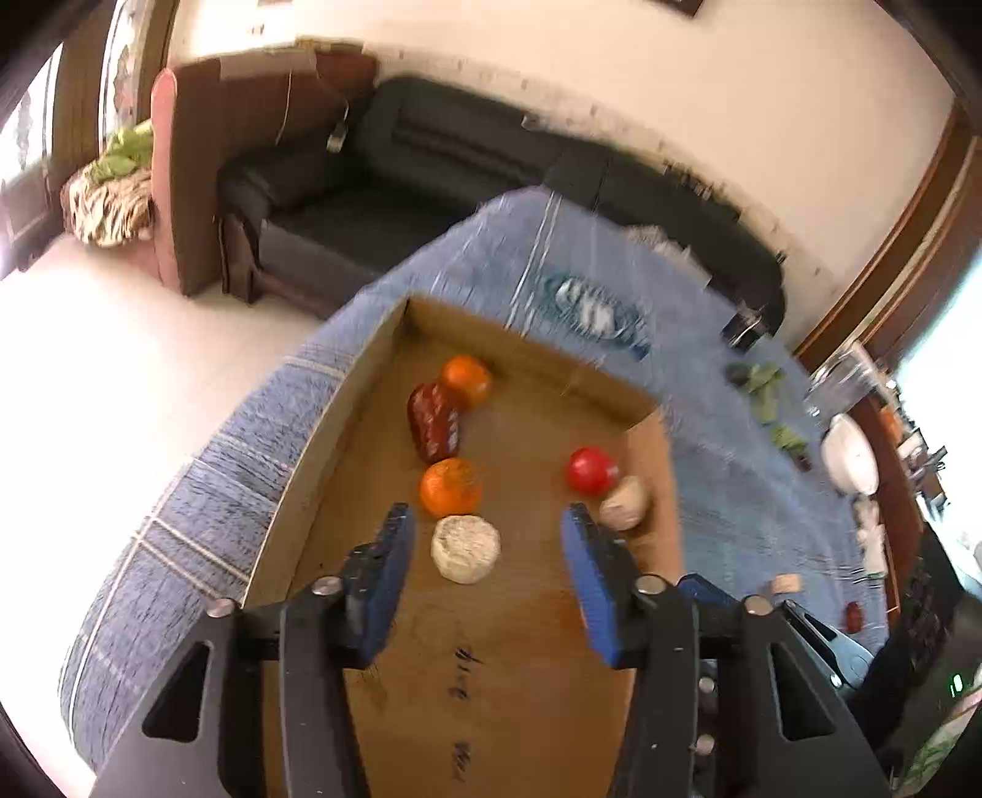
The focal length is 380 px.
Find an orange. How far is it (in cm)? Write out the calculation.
Location: (448, 486)
Opposite edges: (419, 491), (480, 483)
Apparent size = sqrt((480 - 419)**2 + (491 - 483)**2) = 62 px
True size ~ 3.0 cm
Depth = focal length * true size / apparent size = 380 * 3.0 / 62 = 18.4 cm
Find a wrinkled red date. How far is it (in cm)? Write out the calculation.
Location: (434, 417)
Opposite edges: (410, 426), (458, 418)
Apparent size = sqrt((458 - 410)**2 + (426 - 418)**2) = 49 px
True size ~ 2.7 cm
Depth = focal length * true size / apparent size = 380 * 2.7 / 49 = 20.9 cm
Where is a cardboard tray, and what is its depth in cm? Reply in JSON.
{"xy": [489, 693], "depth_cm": 14.5}
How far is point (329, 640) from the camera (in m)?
0.062
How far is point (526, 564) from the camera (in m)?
0.195
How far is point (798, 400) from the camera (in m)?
0.512
